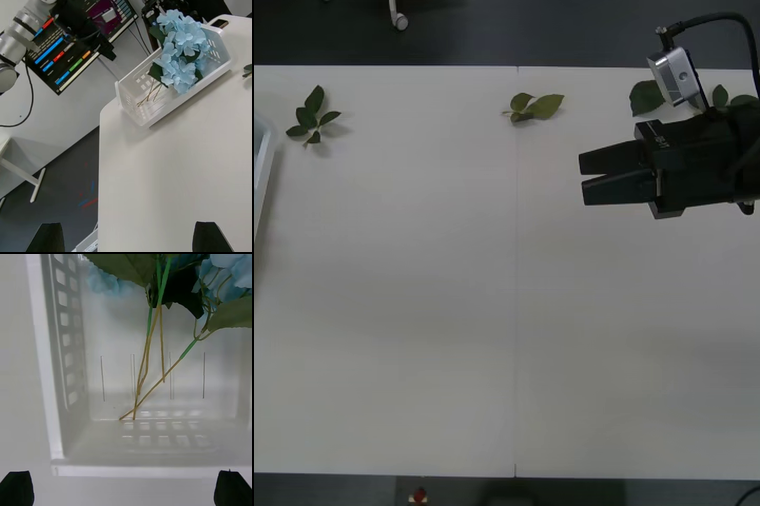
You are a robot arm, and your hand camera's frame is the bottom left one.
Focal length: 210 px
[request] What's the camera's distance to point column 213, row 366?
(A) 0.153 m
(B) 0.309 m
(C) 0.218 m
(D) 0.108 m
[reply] (B)
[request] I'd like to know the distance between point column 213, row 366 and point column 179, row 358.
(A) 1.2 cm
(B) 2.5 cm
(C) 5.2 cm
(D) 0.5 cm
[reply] (C)
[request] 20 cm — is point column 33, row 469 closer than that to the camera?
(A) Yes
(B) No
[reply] (B)
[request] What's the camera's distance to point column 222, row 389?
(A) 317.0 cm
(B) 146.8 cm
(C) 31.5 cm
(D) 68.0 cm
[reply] (C)
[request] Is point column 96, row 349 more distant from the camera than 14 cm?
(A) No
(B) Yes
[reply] (B)
